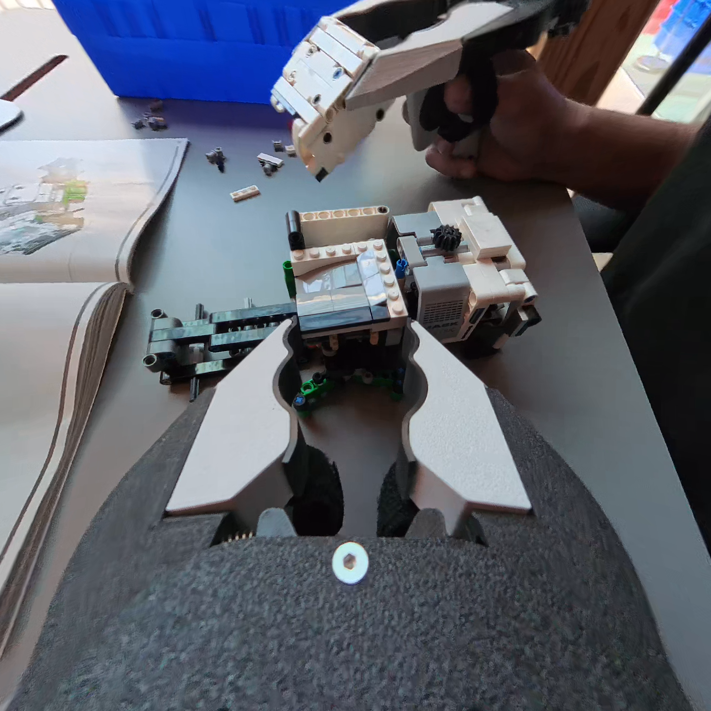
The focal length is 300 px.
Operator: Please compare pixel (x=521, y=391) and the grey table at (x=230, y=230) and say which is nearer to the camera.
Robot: pixel (x=521, y=391)
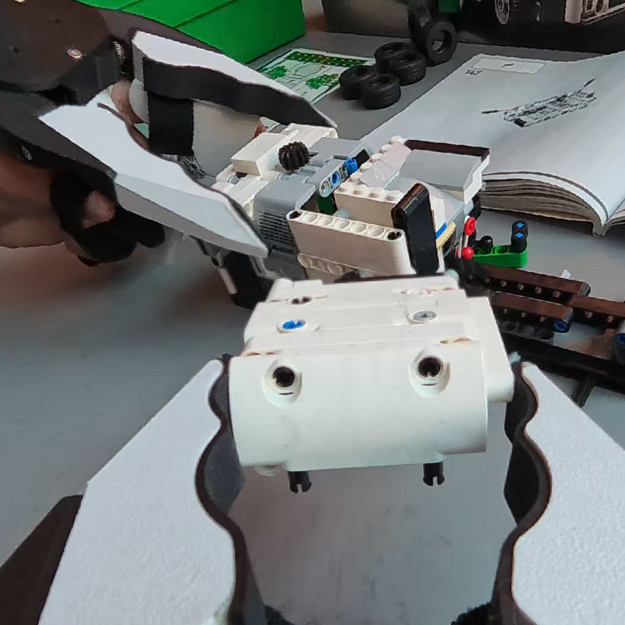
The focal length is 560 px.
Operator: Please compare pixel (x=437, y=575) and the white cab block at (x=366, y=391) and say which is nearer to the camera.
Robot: the white cab block at (x=366, y=391)
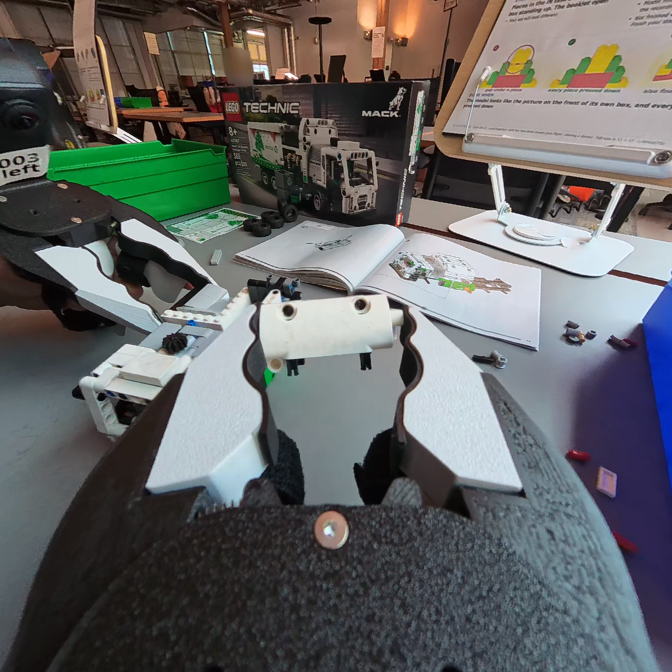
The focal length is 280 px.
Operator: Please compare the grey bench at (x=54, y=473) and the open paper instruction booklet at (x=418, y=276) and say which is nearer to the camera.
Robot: the grey bench
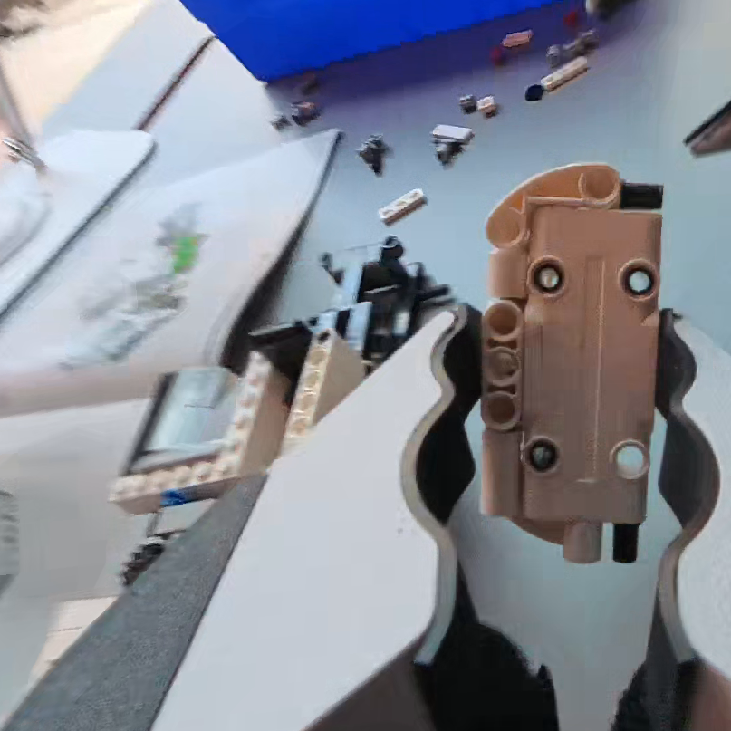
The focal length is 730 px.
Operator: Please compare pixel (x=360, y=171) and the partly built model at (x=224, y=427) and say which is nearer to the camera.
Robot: the partly built model at (x=224, y=427)
